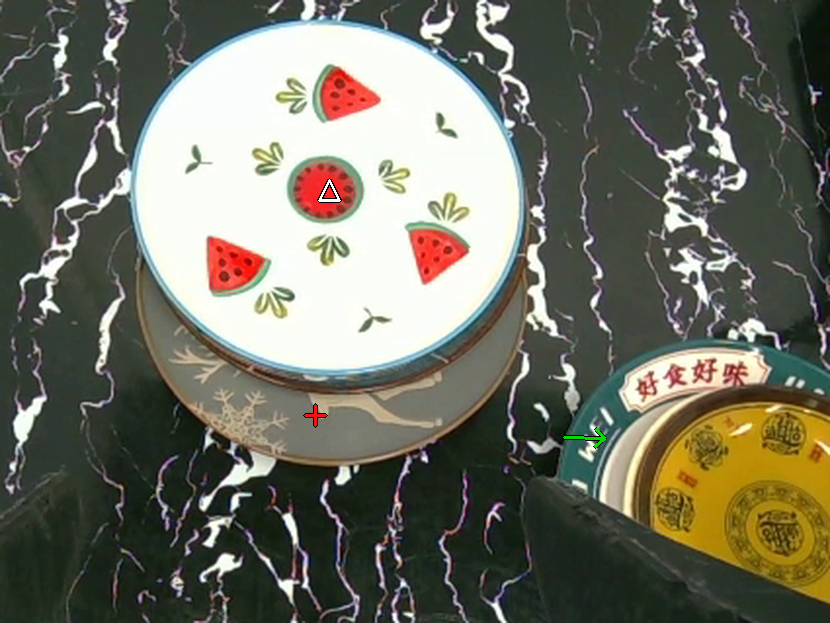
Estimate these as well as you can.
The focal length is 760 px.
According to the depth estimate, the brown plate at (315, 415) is 0.399 metres from the camera.
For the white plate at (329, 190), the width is 0.203 metres.
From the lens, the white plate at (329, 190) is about 0.411 metres away.
